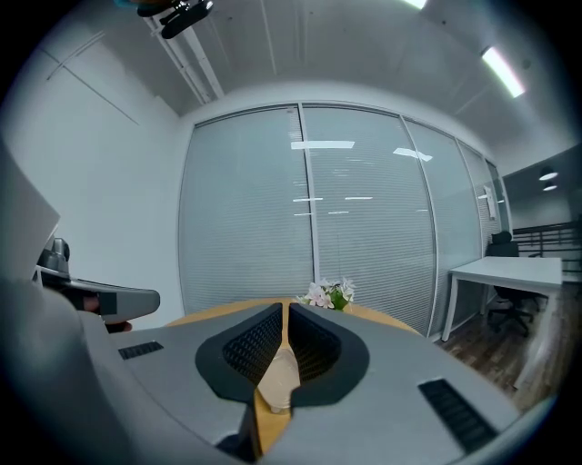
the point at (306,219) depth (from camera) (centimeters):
89.0
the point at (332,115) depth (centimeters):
93.3
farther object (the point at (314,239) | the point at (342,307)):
point at (314,239)
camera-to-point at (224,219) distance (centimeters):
90.1
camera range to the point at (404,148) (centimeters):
89.3
